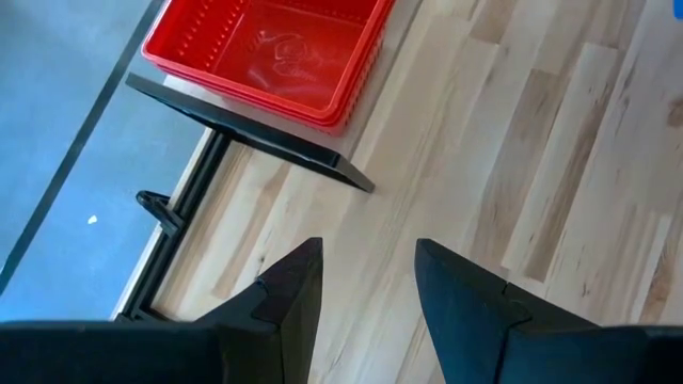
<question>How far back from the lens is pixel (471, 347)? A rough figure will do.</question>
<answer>7 centimetres</answer>
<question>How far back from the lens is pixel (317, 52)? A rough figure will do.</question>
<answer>29 centimetres</answer>
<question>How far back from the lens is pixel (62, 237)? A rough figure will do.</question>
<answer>152 centimetres</answer>
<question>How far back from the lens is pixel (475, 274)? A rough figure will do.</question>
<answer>8 centimetres</answer>
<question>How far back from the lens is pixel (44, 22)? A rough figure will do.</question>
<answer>182 centimetres</answer>
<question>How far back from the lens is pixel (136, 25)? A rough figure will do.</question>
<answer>170 centimetres</answer>
